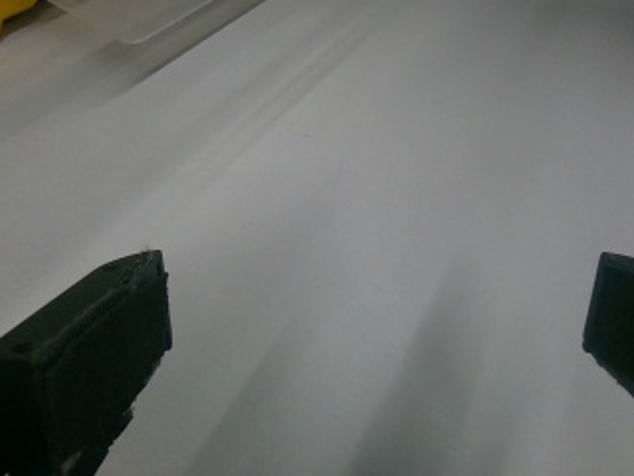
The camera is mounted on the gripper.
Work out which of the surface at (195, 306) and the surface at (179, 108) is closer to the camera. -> The surface at (195, 306) is closer to the camera.
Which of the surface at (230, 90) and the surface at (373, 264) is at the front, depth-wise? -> The surface at (373, 264), it seems.
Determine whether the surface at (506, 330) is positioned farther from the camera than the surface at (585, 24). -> No
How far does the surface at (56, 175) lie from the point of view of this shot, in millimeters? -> 168 millimetres or so.
